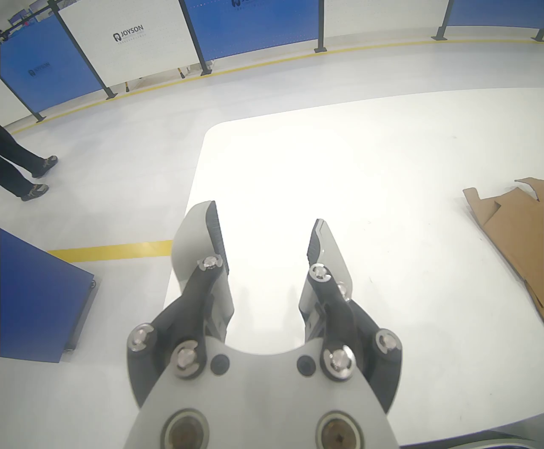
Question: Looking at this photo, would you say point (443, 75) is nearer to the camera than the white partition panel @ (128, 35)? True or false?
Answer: true

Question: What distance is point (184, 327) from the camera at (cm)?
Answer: 7.2

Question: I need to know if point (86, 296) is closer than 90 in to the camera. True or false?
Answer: true

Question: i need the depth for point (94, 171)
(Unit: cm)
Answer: 170.9

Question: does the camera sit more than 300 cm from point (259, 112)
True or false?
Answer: false

